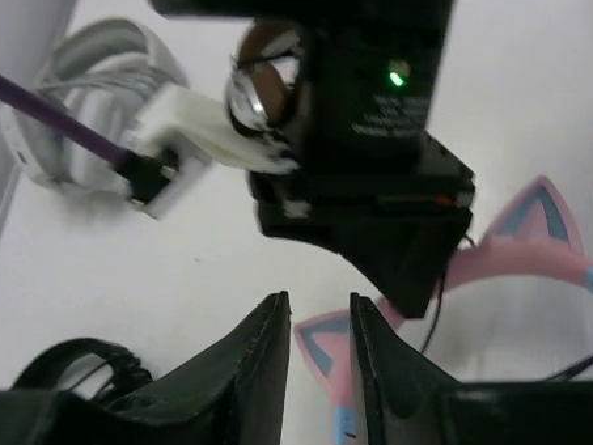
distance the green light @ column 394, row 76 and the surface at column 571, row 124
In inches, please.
About 11.5 in, straight-line.
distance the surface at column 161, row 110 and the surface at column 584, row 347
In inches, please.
About 12.8 in, straight-line.
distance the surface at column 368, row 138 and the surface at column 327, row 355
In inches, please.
About 5.3 in, straight-line.
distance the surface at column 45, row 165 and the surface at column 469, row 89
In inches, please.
About 16.4 in, straight-line.
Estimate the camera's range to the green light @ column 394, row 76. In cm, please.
20.0 cm from the camera.
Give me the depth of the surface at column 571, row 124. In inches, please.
It's roughly 16.4 in from the lens.
